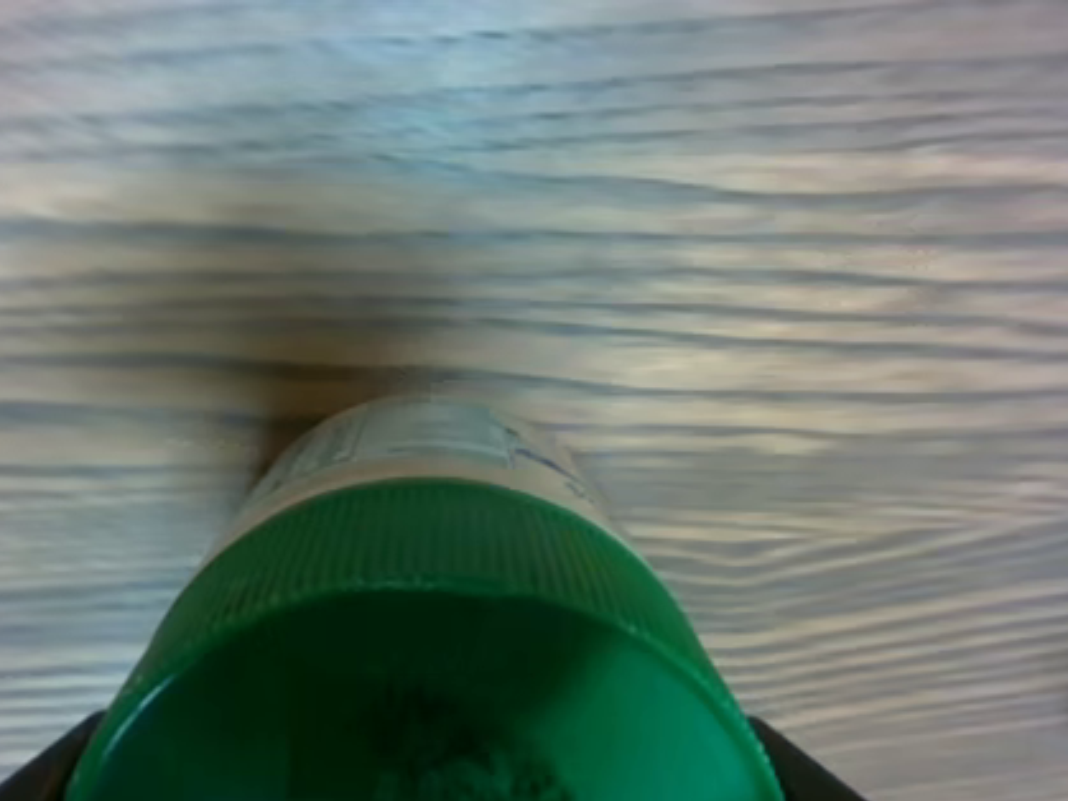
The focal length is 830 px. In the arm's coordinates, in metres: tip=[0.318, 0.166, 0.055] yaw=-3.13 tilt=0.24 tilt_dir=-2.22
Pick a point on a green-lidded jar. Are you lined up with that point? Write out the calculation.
Green-lidded jar: pixel (424, 735)
Going straight down, the gripper lands at: (393, 562)
Offset right in the picture ≈ -0.005 m (measured in the arm's xy plane; from this camera angle, the point appears right of the landing spot)
Offset up in the picture ≈ 0.018 m (measured in the arm's xy plane; from this camera angle, the point appears below the landing spot)
Picture right, in the arm's axes = (cos(yaw), sin(yaw)) = (cos(-3.13), sin(-3.13)) = (-1.000, -0.012)
Picture up, in the arm's axes = (-sin(yaw), cos(yaw)) = (0.012, -1.000)
Move = offset right × picture right + offset up × picture up = -0.005 × (-1.000, -0.012) + 0.018 × (0.012, -1.000) = (0.005, -0.018) m
Goal = tip + move = (0.318, 0.166) + (0.005, -0.018) = (0.323, 0.148) m
Distance to move = √(0.005² + (-0.018)²) = 0.019 m
Lined up (within 0.02 m)? 0.019 < 0.02, so yes
